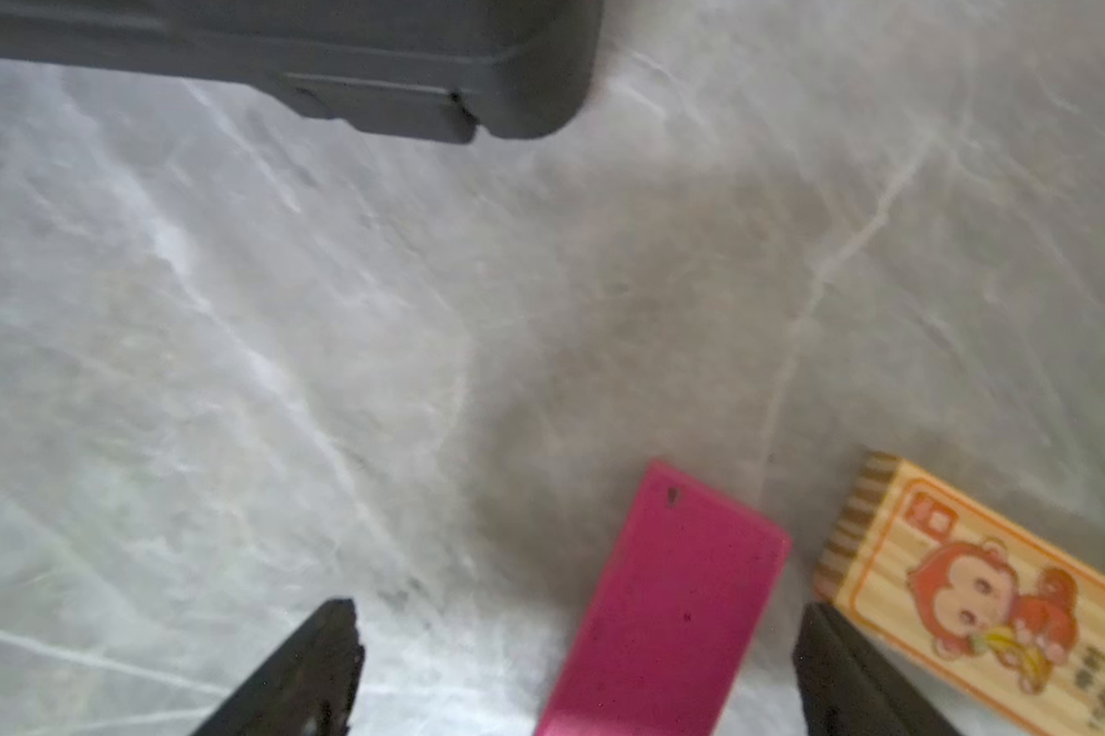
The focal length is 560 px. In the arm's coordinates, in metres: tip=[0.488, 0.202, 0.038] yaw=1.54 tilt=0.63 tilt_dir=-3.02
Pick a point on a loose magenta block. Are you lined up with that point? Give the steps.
Loose magenta block: pixel (656, 645)
Where the gripper would land if lowered vertically: (586, 613)
Error right in the picture: about 0.013 m
Error up in the picture: about -0.005 m
Picture right, in the arm's axes = (cos(yaw), sin(yaw)) = (cos(1.54), sin(1.54)) = (0.031, 1.000)
Picture up, in the arm's axes = (-sin(yaw), cos(yaw)) = (-1.000, 0.031)
Move = error right * picture right + error up * picture up = 0.013 * (0.031, 1.000) + (-0.005) * (-1.000, 0.031) = (0.005, 0.013) m
New position = tip + move = (0.488, 0.202) + (0.005, 0.013) = (0.493, 0.215) m
Distance to move = sqrt(0.005^2 + 0.013^2) = 0.014 m
Lined up (within 0.02 m)? 0.014 < 0.02, so yes
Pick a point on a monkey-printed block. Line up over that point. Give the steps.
Monkey-printed block: pixel (1019, 639)
Where the gripper would land if lowered vertically: (586, 613)
Error right in the picture: about 0.076 m
Error up in the picture: about -0.001 m
Picture right, in the arm's axes = (cos(yaw), sin(yaw)) = (cos(1.54), sin(1.54)) = (0.031, 1.000)
Picture up, in the arm's axes = (-sin(yaw), cos(yaw)) = (-1.000, 0.031)
Move = error right * picture right + error up * picture up = 0.076 * (0.031, 1.000) + (-0.001) * (-1.000, 0.031) = (0.003, 0.076) m
New position = tip + move = (0.488, 0.202) + (0.003, 0.076) = (0.491, 0.278) m
Distance to move = sqrt(0.003^2 + 0.076^2) = 0.076 m
Lined up before the move (within 0.02 m)? 0.076 >= 0.02, so no
